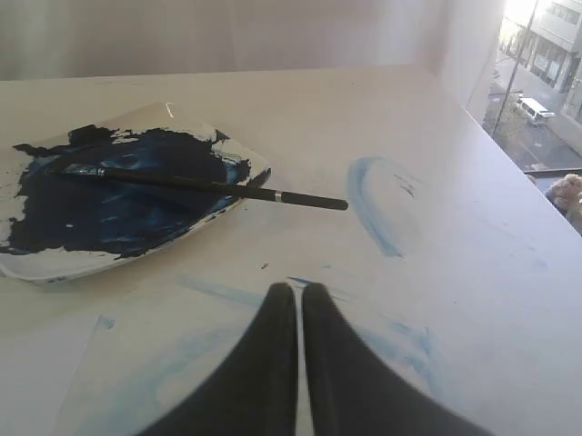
How much distance separates the camera from the surface at (97, 57)? Answer in a sentence.
Answer: In camera coordinates, the surface at (97, 57) has a depth of 29.8 inches.
Is the surface at (553, 361) less than 5 inches out from the lens? (Y/N)
Answer: N
For this image, determine the depth of the surface at (397, 371). Answer in a sentence.
Answer: The image puts the surface at (397, 371) at a depth of 10.9 inches.
Estimate the distance from the camera to the surface at (533, 95). Answer in a sentence.
Answer: The surface at (533, 95) lies at roughly 81.0 inches from the camera.
how about the surface at (580, 340), is it farther than 8 inches from the camera
(Y/N)
Answer: Y
Depth comparison between the surface at (190, 101) and the surface at (459, 344): which is farther? Answer in a sentence.
Answer: Checking the surface at (190, 101) against the surface at (459, 344), the farther from the camera turns out to be the surface at (190, 101).
Based on this photo, what's the distance between the surface at (459, 344) and the surface at (190, 101)? Answer in a sentence.
Answer: The surface at (459, 344) and the surface at (190, 101) are 18.3 inches apart.
